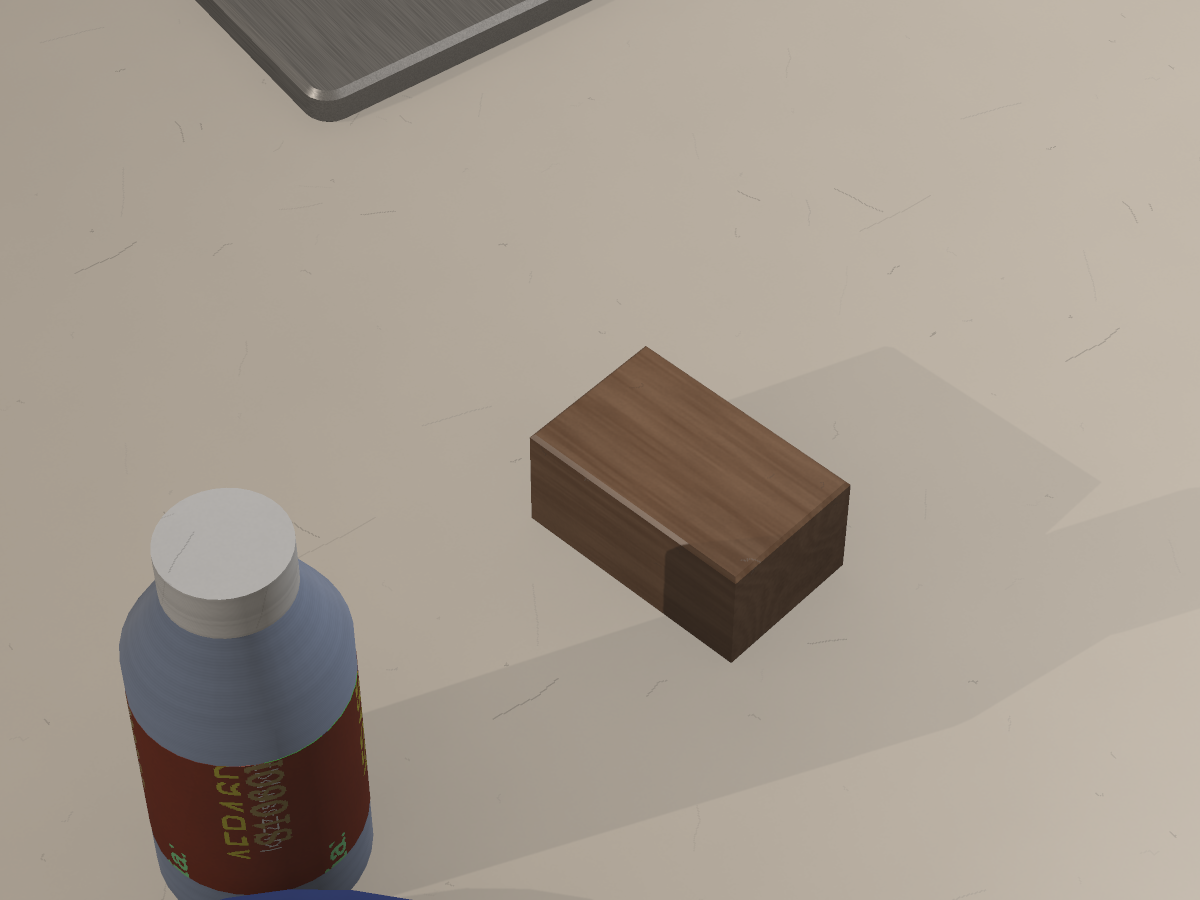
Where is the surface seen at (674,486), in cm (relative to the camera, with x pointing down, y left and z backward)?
(0.9, -1.8, -74.8)

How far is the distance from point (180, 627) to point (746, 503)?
0.162m

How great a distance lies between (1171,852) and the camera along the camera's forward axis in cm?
71.8

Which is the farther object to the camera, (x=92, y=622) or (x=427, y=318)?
(x=427, y=318)

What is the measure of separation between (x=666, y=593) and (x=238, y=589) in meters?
0.155

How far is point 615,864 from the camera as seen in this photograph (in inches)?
28.16

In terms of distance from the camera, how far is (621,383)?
77.0cm

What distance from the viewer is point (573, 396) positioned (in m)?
0.811

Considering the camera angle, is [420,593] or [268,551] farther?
[420,593]

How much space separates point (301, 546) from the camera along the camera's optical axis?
2.552ft

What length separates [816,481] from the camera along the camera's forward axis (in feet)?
2.457

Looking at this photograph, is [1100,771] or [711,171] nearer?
[1100,771]

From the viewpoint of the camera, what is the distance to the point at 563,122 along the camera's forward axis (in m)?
0.881

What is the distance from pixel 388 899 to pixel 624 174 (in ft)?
0.852

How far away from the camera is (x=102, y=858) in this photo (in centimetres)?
71.6

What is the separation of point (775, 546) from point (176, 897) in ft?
0.534

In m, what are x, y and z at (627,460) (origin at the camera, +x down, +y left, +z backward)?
(0.003, -0.007, -0.753)
